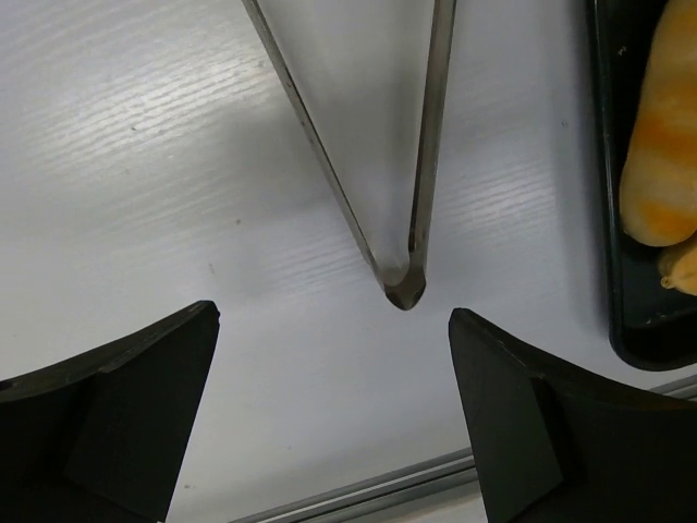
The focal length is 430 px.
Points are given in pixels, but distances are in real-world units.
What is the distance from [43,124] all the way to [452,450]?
0.965ft

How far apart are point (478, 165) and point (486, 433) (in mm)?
135

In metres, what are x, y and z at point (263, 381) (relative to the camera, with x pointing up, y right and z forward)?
(-0.067, -0.050, 0.248)

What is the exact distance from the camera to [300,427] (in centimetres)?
26.6

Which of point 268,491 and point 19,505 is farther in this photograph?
point 268,491

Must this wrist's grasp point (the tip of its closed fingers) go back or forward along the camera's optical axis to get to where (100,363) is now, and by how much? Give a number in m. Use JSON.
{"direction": "back", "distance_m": 0.059}

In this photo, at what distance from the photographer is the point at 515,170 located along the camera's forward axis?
20.9 centimetres

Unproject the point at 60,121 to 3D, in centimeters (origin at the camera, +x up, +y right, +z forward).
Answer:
(6.1, -12.2, 17.9)

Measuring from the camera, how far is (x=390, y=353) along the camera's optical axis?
0.25m

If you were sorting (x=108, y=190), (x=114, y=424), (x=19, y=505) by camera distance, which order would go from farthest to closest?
(x=108, y=190) > (x=114, y=424) > (x=19, y=505)

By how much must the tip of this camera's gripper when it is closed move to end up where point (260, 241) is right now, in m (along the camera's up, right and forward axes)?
(0.029, -0.037, 0.062)

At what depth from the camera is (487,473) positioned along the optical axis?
109mm

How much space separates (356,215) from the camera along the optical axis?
0.690ft

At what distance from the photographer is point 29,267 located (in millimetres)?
205

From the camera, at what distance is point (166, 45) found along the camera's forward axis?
0.17 meters

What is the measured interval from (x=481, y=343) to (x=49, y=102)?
0.19m

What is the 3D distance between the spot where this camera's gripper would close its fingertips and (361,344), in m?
0.10

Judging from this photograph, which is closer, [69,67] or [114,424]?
[114,424]

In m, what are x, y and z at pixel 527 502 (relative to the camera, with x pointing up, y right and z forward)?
(-0.047, 0.036, 0.085)

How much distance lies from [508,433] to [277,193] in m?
0.15

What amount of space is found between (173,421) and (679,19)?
229 millimetres

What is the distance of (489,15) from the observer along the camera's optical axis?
17.8 centimetres

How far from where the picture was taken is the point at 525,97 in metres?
0.19

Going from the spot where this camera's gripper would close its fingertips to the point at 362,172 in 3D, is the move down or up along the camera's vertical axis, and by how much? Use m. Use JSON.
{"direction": "up", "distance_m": 0.060}

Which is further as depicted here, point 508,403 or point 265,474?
point 265,474

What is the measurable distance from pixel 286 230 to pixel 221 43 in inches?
3.35

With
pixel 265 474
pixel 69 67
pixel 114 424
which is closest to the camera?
pixel 114 424
